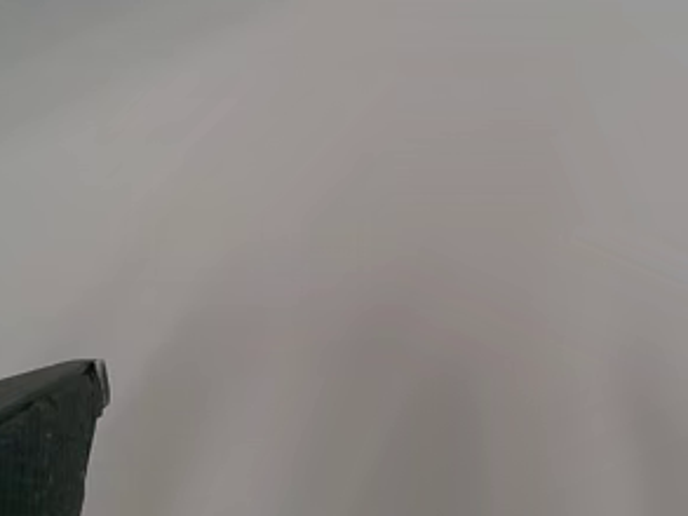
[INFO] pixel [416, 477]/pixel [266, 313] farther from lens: Pixel [266, 313].
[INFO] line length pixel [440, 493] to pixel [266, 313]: 2 in.
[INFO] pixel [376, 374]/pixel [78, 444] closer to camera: Pixel [78, 444].
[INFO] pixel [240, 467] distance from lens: 6 in.
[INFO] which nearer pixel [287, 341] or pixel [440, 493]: Pixel [440, 493].
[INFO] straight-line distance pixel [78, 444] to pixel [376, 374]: 3 in.
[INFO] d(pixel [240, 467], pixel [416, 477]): 1 in.
